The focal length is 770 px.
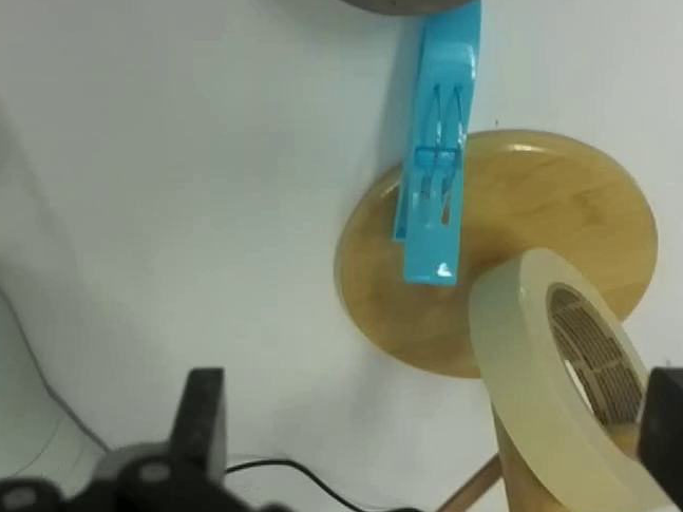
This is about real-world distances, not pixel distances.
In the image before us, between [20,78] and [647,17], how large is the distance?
0.287 m

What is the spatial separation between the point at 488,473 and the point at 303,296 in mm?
161

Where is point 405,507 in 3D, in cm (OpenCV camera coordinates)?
(4.8, 18.9, 57.9)

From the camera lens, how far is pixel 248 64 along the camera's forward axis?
36.4 cm

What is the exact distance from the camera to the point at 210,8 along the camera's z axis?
34.9cm

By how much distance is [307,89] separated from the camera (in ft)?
1.218

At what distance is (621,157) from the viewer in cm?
39.0

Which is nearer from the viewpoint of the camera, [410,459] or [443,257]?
[443,257]

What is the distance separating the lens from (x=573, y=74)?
36.3cm

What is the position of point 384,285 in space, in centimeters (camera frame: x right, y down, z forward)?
(2.3, 1.7, 43.1)

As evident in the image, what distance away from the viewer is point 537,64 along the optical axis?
362 millimetres

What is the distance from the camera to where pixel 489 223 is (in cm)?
39.9

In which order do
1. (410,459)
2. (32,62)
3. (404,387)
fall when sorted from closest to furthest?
(32,62)
(404,387)
(410,459)

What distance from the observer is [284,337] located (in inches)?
18.64

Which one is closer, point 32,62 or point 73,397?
point 32,62

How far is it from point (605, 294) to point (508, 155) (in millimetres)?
101

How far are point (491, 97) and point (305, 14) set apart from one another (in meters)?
0.094

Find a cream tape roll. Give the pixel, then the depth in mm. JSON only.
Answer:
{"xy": [522, 367], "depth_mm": 277}
